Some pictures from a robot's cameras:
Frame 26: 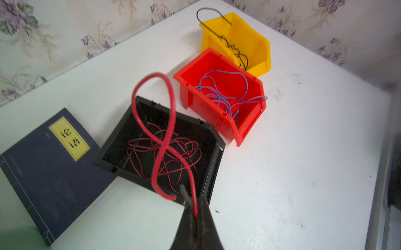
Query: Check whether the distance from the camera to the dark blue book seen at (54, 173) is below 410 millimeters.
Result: yes
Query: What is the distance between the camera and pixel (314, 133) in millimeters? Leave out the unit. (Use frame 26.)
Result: 344
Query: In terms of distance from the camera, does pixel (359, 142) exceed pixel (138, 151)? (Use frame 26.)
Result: yes
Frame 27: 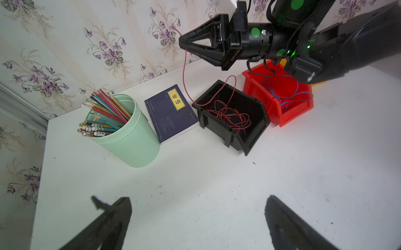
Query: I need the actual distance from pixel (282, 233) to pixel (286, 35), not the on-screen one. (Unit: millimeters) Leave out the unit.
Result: 269
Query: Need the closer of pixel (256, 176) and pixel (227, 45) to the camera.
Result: pixel (227, 45)
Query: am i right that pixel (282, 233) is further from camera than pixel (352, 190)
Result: no
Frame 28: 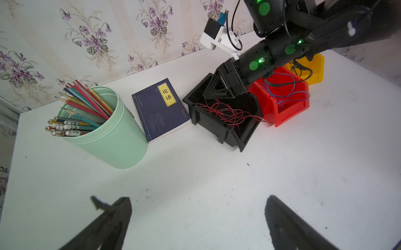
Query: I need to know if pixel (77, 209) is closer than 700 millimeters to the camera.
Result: yes
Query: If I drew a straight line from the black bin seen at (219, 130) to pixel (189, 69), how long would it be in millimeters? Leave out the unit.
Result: 297
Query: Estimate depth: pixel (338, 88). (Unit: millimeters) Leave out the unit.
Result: 459
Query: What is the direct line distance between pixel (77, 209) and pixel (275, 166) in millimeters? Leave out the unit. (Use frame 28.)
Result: 451
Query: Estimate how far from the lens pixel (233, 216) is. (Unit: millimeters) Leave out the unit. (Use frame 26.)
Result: 252
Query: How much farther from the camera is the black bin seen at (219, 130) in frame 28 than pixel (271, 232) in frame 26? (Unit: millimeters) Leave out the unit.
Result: 81
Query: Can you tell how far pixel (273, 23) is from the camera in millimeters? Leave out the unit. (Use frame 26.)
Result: 591
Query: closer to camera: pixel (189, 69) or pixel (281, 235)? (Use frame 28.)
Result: pixel (281, 235)
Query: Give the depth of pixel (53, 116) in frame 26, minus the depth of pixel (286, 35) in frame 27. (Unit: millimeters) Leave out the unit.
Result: 48
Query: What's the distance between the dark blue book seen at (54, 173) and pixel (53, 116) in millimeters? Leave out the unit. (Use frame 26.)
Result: 111
